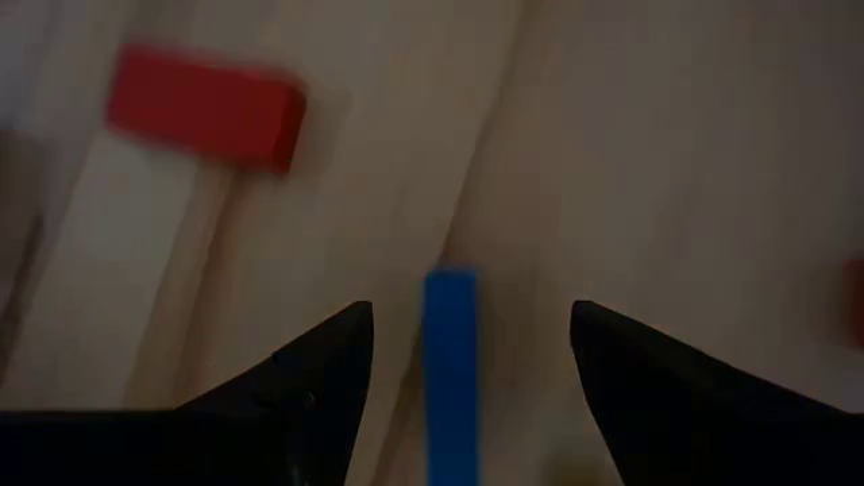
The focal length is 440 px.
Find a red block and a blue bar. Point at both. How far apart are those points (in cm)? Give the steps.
Red block: pixel (204, 107), depth ≈ 14.2 cm
Blue bar: pixel (450, 371), depth ≈ 14.0 cm
Gap in the image plane ≈ 11.8 cm
Depth gap = 14.2 - 14.0 = 0.2 cm
Straight-line distance = √(gap in the image plane² + depth gap²) = √(11.8² + 0.2²) = 11.8 cm
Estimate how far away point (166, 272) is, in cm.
15.6
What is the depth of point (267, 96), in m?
0.14
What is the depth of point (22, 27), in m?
0.16
